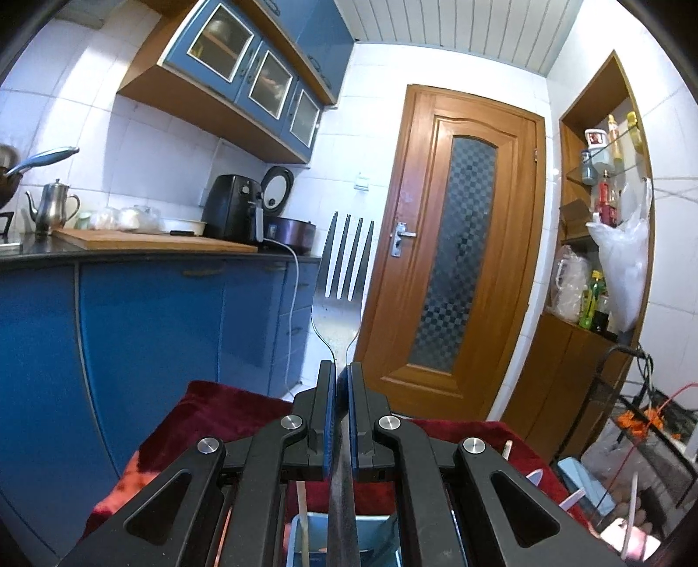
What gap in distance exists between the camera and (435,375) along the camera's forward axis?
135.1 cm

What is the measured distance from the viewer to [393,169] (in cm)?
134.5

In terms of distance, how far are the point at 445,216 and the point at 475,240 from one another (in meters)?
0.200

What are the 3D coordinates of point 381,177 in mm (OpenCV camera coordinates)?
(175, -575, 1382)

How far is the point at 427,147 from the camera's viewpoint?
1283 millimetres

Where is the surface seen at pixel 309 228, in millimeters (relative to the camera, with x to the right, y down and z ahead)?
(-197, -275, 1330)

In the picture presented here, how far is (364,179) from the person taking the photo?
1407 millimetres

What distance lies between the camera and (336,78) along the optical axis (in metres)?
1.277

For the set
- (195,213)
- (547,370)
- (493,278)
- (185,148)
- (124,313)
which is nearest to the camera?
(124,313)

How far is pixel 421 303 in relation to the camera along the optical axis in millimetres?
1351

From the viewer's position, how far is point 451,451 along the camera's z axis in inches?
2.63

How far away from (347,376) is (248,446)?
55 millimetres

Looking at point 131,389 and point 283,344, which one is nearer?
point 131,389

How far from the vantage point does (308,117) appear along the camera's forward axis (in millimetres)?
1300

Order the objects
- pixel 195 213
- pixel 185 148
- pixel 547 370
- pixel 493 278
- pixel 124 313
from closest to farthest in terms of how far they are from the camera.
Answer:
pixel 124 313 < pixel 547 370 < pixel 185 148 < pixel 195 213 < pixel 493 278

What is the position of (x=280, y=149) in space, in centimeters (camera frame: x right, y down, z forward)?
(-35.0, -69.8, 125.4)

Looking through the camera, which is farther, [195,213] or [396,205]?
[396,205]

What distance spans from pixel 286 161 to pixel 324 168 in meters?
0.230

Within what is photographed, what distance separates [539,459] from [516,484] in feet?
1.449

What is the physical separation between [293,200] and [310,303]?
611 mm

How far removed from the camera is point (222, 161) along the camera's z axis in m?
1.173

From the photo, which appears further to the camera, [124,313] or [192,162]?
[192,162]

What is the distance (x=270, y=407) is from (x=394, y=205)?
3.954 feet
